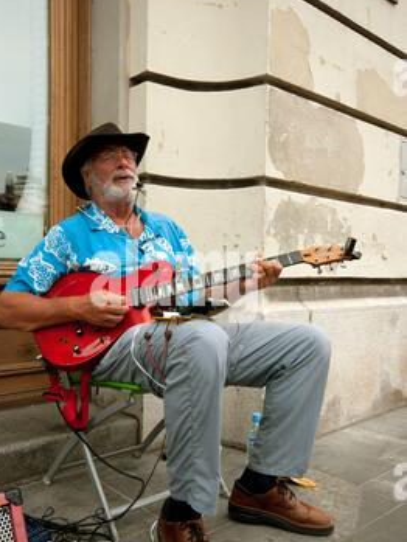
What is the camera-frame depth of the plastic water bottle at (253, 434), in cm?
289.4
